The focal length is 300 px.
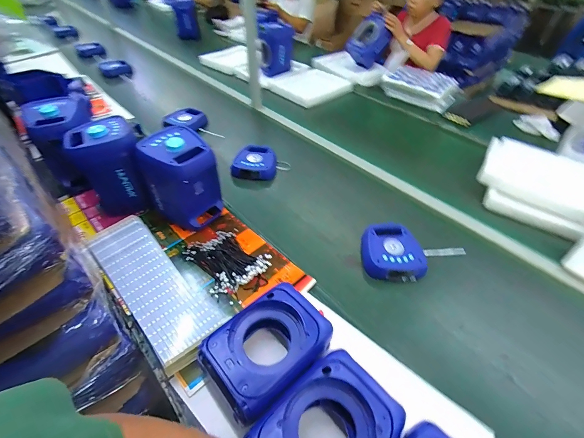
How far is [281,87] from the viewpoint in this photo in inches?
59.19

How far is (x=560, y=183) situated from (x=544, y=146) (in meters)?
0.33

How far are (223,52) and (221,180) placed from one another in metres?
1.15

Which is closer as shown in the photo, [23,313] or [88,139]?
[23,313]

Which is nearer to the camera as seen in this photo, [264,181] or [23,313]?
[23,313]

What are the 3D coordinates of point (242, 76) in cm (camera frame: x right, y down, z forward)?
(-24.3, -69.4, 145.1)

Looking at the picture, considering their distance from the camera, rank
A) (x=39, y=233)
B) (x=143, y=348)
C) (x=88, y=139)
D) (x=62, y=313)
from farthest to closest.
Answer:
(x=88, y=139), (x=143, y=348), (x=62, y=313), (x=39, y=233)

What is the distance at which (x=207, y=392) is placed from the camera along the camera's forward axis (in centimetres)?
58.6

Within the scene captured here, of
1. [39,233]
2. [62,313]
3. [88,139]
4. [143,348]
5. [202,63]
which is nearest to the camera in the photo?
[39,233]

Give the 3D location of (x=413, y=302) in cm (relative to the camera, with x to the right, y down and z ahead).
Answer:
(30.5, 20.9, 74.9)

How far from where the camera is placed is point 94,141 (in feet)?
2.40

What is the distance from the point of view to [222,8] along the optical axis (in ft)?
7.08

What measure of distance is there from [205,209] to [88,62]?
1292 mm

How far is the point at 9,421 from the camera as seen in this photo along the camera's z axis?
0.21 metres

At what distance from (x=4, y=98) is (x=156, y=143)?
768mm

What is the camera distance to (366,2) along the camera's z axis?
7.607 feet

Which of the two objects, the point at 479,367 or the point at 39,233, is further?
the point at 479,367

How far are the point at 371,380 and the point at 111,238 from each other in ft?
2.32

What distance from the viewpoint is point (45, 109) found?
801 mm

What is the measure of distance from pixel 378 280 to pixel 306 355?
31.2 cm

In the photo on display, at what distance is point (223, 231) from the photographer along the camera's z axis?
0.85 meters

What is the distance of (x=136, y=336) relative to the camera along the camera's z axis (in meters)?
0.65

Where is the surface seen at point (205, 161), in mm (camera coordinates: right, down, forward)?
(-212, -141, 728)
